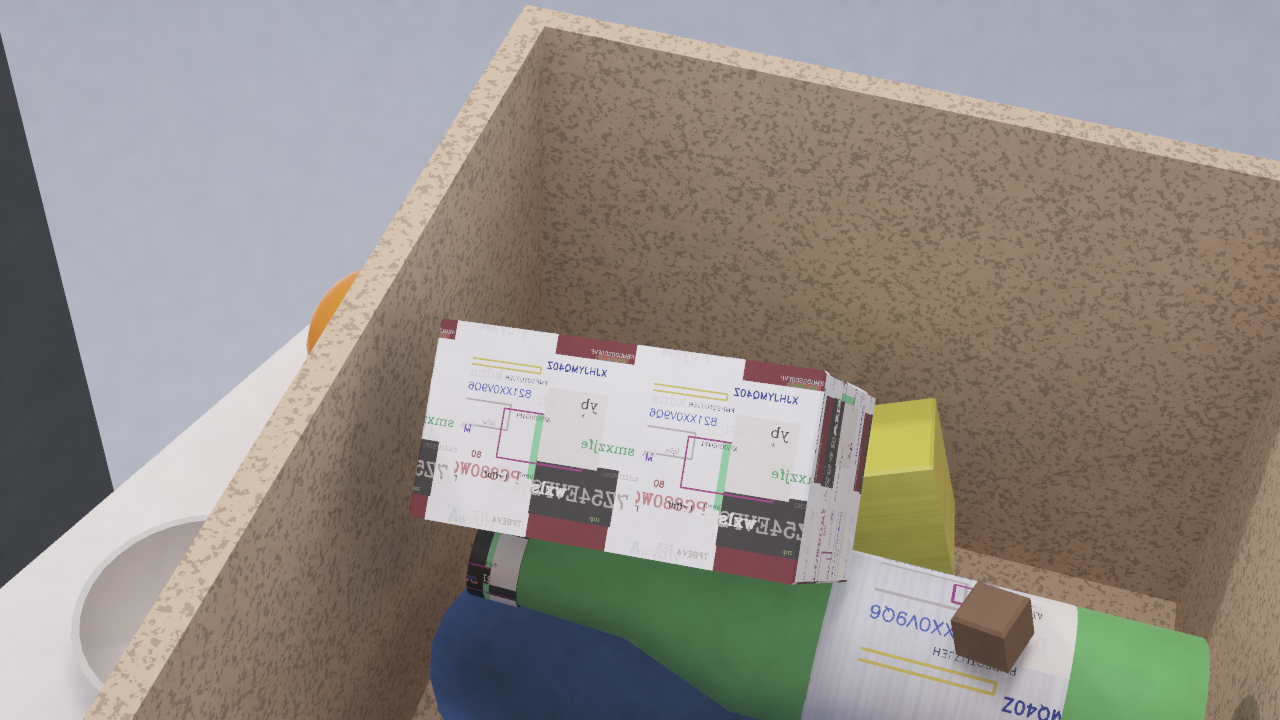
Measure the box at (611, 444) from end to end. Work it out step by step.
Real size ≈ 13.1 cm
Opposite edges: (426, 414), (861, 486)
Apparent size = √((861 − 426)² + (486 − 414)²) = 441 px
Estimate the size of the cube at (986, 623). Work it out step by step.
Real size ≈ 2.4 cm
Opposite edges: (955, 613), (1030, 639)
Apparent size = √((1030 − 955)² + (639 − 613)²) = 79 px
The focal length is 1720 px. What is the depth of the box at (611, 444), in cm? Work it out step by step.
Distance from the camera = focal length × real size ÷ apparent size = 1720 × 13.1 ÷ 441 = 51.1 cm
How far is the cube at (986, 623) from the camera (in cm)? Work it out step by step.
Distance from the camera = focal length × real size ÷ apparent size = 1720 × 2.4 ÷ 79 = 52.3 cm
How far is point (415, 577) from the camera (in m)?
0.613
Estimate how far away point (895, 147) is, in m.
0.601
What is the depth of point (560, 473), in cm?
48.3
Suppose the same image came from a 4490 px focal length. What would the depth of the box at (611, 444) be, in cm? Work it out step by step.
Distance from the camera = focal length × real size ÷ apparent size = 4490 × 13.1 ÷ 441 = 133.4 cm
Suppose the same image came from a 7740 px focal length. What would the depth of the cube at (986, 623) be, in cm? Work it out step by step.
Distance from the camera = focal length × real size ÷ apparent size = 7740 × 2.4 ÷ 79 = 235.1 cm
